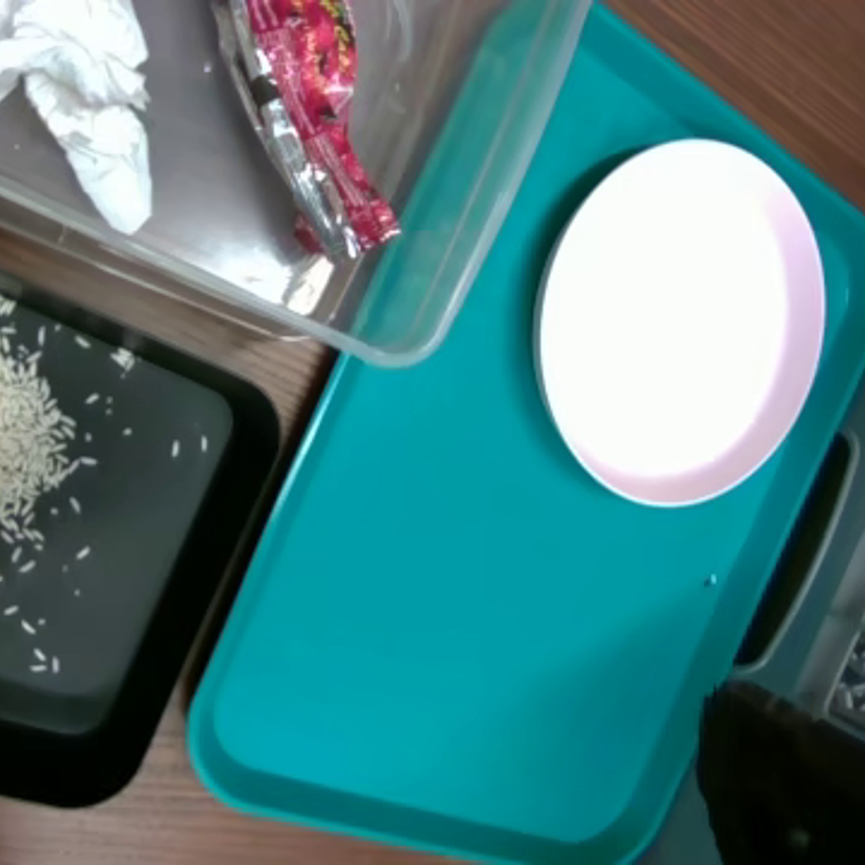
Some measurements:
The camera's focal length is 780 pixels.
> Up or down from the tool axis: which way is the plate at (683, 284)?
It's down in the gripper's frame.
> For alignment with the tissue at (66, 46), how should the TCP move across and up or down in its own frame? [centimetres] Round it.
Shift 9cm left and 7cm up.
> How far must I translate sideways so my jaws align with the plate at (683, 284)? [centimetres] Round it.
It comes to 19cm right.
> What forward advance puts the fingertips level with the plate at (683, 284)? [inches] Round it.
Roughly 13in.
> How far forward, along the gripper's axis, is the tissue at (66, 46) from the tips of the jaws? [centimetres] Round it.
Roughly 21cm ahead of the tips.
